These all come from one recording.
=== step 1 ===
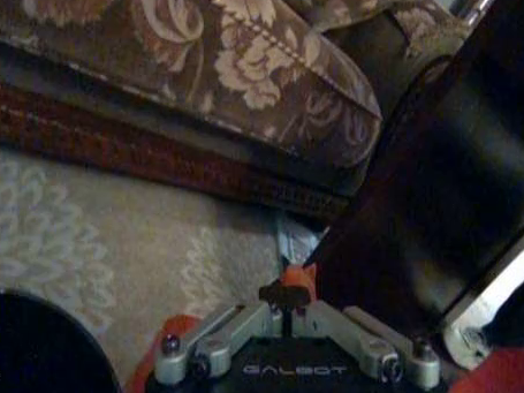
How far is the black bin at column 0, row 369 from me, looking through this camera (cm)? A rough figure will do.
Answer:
~40 centimeters
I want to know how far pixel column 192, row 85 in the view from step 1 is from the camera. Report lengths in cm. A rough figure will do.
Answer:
~70 centimeters
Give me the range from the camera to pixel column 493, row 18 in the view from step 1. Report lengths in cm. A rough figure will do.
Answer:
~55 centimeters
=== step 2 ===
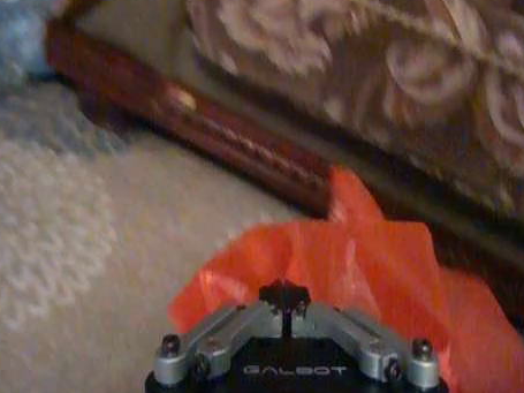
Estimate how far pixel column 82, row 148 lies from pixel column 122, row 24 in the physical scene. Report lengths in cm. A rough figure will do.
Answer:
~22 centimeters
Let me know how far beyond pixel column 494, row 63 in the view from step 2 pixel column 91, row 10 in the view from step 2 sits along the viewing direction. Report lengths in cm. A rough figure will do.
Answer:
~15 centimeters
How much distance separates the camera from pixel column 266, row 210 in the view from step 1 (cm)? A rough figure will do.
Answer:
~127 centimeters
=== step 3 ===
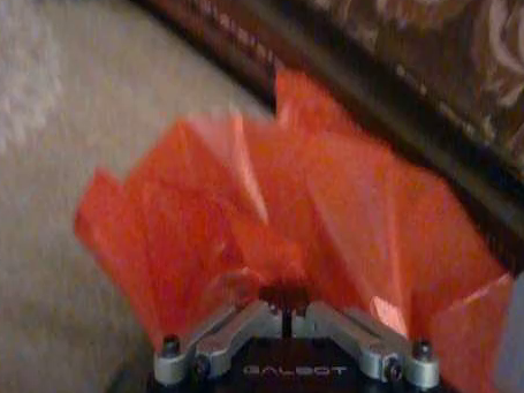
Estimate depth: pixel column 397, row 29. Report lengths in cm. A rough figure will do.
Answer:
~55 centimeters
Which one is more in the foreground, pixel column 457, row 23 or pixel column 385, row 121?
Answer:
pixel column 457, row 23
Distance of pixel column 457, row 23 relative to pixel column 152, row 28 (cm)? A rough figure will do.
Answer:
~57 centimeters
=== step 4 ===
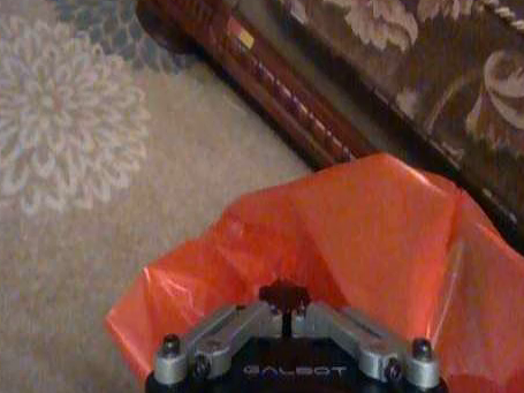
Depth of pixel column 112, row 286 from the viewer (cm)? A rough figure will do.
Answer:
~52 centimeters
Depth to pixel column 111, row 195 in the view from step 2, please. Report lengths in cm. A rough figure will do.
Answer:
~74 centimeters
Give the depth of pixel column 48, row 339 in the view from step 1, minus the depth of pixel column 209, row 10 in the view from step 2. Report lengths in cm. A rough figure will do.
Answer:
-21 centimeters
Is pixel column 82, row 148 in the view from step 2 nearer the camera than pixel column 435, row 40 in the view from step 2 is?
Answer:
no
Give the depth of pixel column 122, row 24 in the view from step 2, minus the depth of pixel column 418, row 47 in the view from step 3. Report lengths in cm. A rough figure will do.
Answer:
16 centimeters
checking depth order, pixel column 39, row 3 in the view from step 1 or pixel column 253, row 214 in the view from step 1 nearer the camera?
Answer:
pixel column 39, row 3 in the view from step 1
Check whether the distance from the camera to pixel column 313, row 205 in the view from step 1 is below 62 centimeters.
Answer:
no
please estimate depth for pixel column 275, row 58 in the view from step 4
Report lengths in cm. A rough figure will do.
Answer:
~68 centimeters
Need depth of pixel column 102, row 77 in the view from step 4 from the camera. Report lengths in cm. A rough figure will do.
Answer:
~68 centimeters
